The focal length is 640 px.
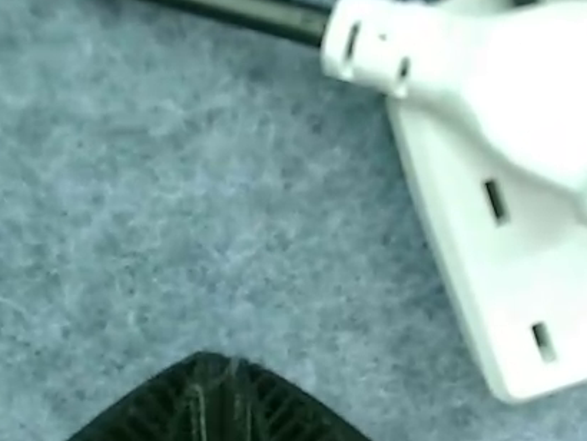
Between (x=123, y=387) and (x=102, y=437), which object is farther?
(x=123, y=387)

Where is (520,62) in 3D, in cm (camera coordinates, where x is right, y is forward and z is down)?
(2.6, 7.5, -1.8)

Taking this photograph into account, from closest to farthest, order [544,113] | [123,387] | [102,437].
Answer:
[544,113] < [102,437] < [123,387]

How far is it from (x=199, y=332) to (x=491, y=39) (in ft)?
0.228

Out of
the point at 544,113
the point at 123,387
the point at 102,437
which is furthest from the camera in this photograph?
the point at 123,387

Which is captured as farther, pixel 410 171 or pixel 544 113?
pixel 410 171

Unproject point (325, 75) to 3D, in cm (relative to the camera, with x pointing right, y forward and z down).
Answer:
(0.5, 10.2, -2.3)

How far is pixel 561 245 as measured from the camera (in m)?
0.091

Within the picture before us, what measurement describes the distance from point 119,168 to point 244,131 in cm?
2.2

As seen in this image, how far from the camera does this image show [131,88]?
0.103 metres

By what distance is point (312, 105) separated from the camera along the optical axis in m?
0.104

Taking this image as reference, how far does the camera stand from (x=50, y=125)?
0.104 meters

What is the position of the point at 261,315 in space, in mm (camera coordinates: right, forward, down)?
(-6, 115, 17)

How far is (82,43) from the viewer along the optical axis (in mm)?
100

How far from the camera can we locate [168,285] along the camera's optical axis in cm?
11.3

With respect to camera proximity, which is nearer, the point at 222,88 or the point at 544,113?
the point at 544,113

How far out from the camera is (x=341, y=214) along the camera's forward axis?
0.109 m

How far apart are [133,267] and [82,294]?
11mm

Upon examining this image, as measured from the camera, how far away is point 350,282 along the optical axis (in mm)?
113

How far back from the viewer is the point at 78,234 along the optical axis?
110mm

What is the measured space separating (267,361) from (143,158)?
0.043 m

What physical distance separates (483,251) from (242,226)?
1.57 inches

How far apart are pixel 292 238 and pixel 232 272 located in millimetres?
12
